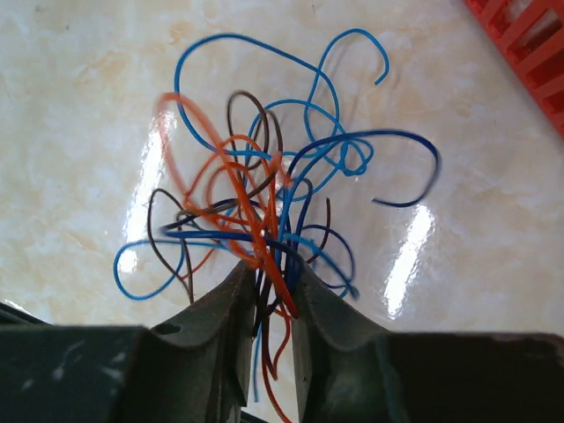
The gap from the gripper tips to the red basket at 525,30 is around 13.9 cm.
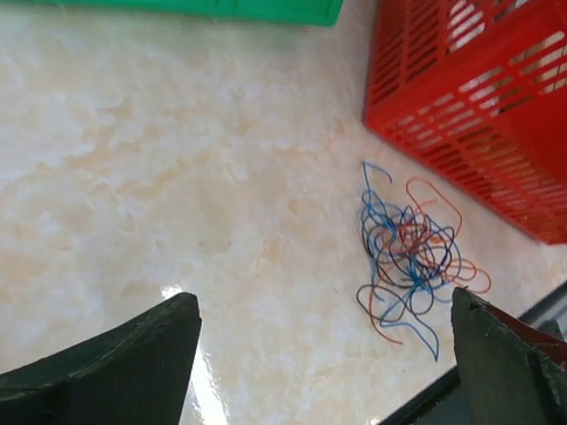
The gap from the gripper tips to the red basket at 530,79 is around 31.6 cm.
